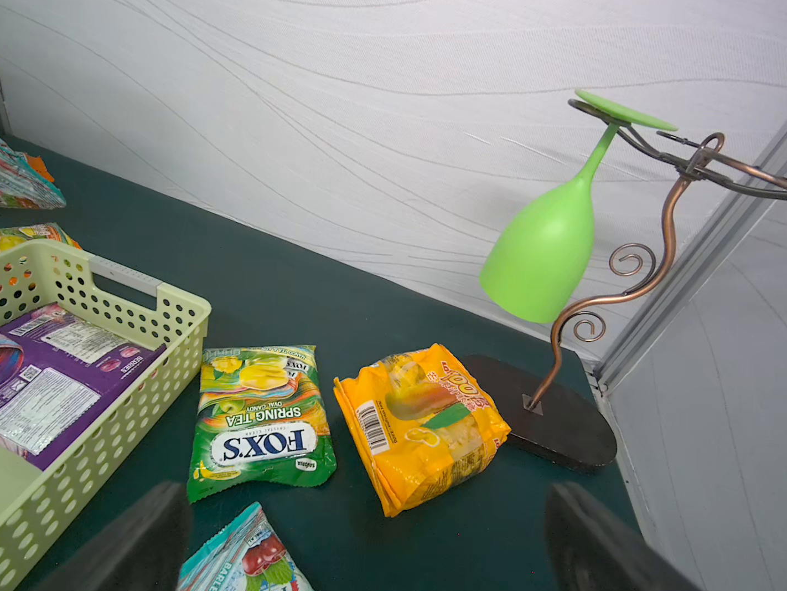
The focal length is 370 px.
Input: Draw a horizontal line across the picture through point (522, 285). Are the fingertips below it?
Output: Yes
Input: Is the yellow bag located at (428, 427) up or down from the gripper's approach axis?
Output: Down
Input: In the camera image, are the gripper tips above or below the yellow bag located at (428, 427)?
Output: Below
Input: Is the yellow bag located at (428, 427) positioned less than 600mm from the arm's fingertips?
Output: Yes
